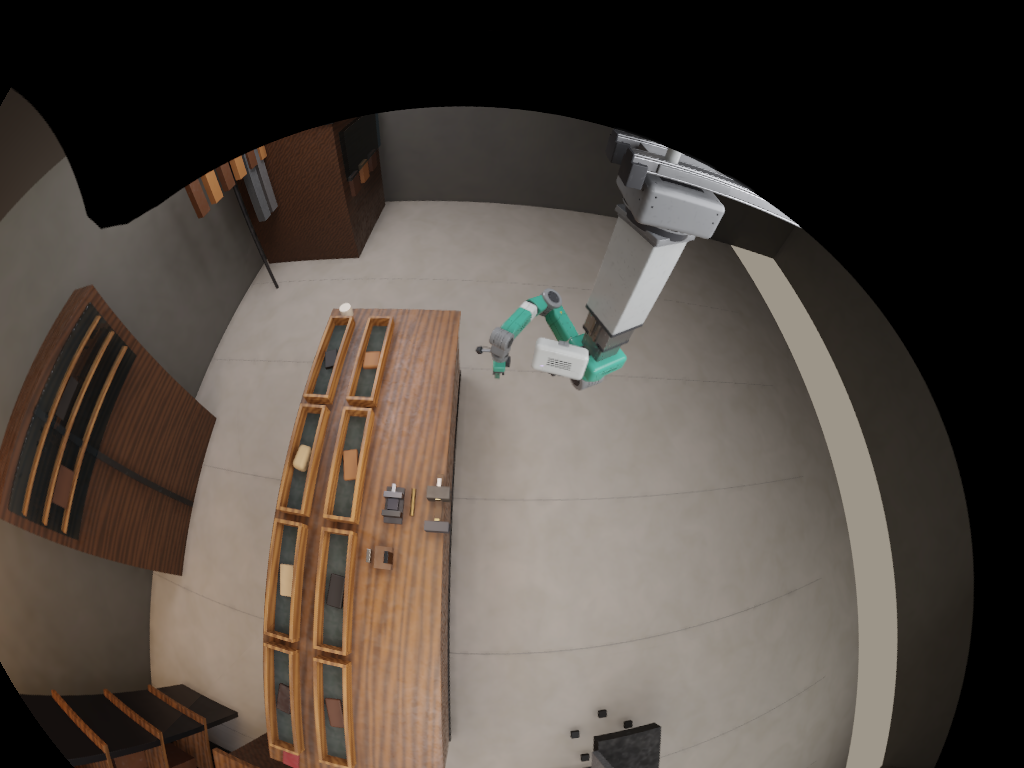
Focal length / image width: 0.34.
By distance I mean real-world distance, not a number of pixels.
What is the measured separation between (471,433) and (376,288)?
80.86 inches

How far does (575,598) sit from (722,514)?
1.56 m

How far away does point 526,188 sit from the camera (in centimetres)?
460.8

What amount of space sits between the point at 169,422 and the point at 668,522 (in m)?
4.33

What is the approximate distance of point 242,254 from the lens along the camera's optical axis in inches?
128.38

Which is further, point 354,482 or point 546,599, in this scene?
point 546,599

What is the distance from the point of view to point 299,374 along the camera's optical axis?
2983mm

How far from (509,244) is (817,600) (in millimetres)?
5587

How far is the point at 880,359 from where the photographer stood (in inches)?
119.54

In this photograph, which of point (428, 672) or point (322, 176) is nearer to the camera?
point (428, 672)

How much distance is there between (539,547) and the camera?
243.7cm

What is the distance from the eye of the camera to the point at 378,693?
3.852ft

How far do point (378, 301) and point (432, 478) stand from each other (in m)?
2.44

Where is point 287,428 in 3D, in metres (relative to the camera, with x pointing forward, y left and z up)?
(2.687, 2.011, -0.399)

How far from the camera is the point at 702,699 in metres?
1.75

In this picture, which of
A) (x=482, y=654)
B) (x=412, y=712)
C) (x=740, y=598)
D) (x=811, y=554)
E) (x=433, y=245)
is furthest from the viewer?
(x=433, y=245)

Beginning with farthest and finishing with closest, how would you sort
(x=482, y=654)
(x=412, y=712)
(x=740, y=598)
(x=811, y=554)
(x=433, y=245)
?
(x=433, y=245)
(x=811, y=554)
(x=740, y=598)
(x=482, y=654)
(x=412, y=712)

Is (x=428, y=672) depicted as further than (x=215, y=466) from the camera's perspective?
No

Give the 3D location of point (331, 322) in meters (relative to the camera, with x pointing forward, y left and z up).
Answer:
(2.232, 1.275, 0.435)

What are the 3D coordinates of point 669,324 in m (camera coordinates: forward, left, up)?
(3.823, -1.859, 0.702)

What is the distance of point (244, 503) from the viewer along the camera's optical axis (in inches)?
89.38

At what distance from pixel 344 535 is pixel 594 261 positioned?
13.408ft

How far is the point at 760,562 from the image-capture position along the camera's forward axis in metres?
2.41
